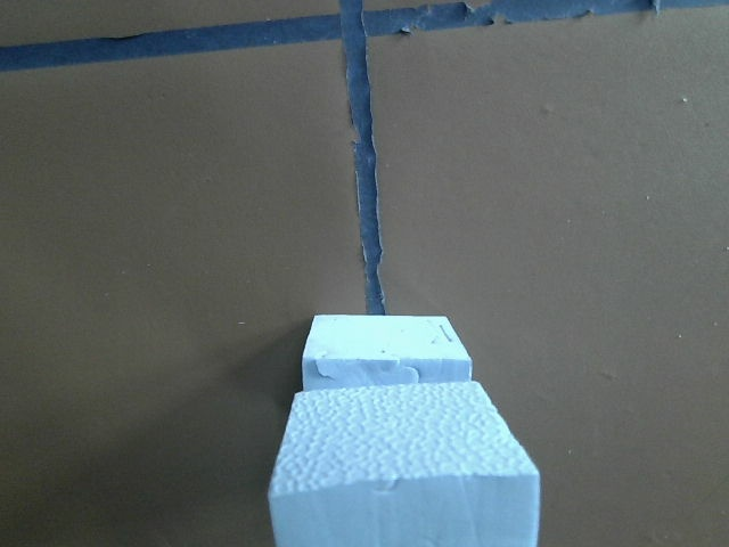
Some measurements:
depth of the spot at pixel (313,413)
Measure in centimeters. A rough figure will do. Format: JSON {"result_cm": 13}
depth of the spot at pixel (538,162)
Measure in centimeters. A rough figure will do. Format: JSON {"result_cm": 23}
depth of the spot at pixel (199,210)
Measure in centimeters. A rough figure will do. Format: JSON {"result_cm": 23}
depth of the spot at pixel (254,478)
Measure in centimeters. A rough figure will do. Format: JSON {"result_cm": 26}
